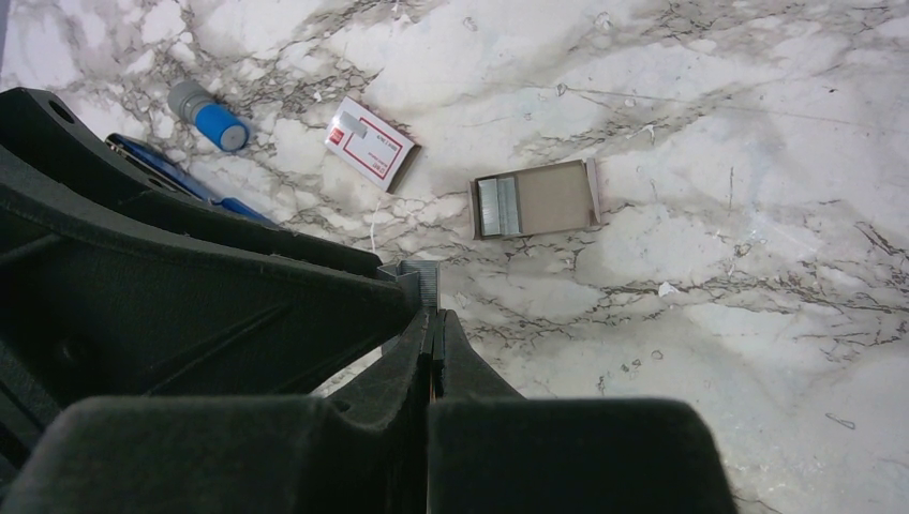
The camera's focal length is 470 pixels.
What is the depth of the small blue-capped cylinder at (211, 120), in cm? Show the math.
Real size: about 7.0 cm
Endpoints: (173, 86), (241, 147)
Apparent size = sqrt((241 - 173)^2 + (147 - 86)^2) = 91 px
Distance = focal length * real size / apparent size = 470 * 7.0 / 91 = 36.2 cm
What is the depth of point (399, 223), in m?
0.32
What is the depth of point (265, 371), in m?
0.12
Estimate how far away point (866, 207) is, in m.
0.23
